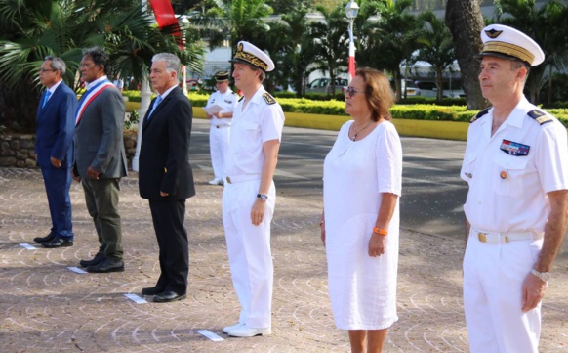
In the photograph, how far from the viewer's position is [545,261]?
3687 millimetres

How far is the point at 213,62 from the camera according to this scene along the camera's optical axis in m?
57.2

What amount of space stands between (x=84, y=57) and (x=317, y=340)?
3.64 m

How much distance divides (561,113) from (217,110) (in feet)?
42.9

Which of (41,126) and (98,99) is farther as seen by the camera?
(41,126)

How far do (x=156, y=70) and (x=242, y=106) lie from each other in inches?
45.7

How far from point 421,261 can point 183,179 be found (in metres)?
2.85

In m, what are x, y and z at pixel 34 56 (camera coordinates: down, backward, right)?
(-1.88, -14.42, -3.90)

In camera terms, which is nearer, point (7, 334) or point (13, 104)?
point (7, 334)

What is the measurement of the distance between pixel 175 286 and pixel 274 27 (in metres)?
37.2

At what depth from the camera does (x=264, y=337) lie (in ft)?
20.0

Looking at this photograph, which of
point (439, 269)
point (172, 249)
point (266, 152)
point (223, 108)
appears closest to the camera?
point (266, 152)

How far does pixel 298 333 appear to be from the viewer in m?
6.16

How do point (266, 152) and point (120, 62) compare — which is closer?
point (266, 152)

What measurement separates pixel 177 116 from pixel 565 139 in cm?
369

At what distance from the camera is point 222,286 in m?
7.61

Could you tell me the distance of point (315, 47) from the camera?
139 ft

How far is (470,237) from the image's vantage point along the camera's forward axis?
13.2ft

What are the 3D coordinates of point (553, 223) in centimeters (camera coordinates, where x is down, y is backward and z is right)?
(19, -369, 108)

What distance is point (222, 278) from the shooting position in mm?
7904

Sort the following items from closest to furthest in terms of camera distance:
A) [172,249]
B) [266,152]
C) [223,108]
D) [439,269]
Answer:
1. [266,152]
2. [172,249]
3. [439,269]
4. [223,108]

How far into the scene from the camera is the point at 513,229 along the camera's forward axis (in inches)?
149

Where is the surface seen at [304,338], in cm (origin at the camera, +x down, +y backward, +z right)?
(106, -605, 13)
